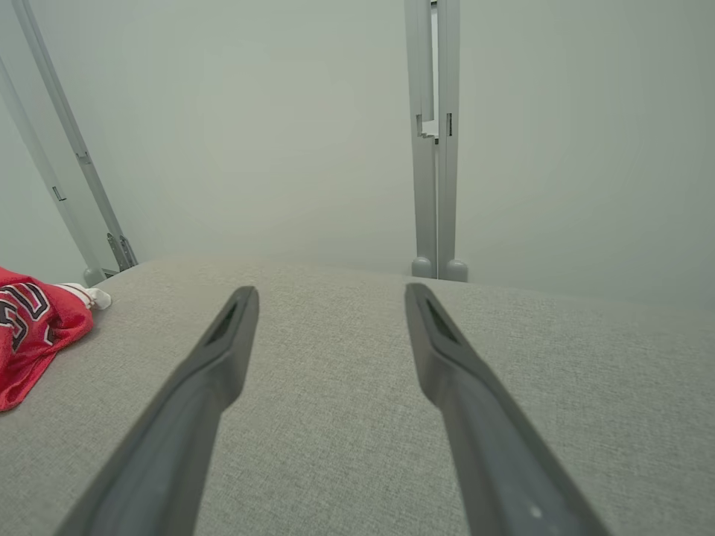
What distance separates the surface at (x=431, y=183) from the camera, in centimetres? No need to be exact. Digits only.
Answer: 67
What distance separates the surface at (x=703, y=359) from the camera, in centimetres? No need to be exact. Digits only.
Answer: 29
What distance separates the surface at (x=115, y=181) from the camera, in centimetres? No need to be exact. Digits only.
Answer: 104
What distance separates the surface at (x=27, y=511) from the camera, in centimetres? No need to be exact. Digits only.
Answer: 22
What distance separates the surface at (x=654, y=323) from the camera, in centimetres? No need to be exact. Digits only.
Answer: 34
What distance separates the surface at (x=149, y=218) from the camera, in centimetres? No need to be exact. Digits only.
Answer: 105
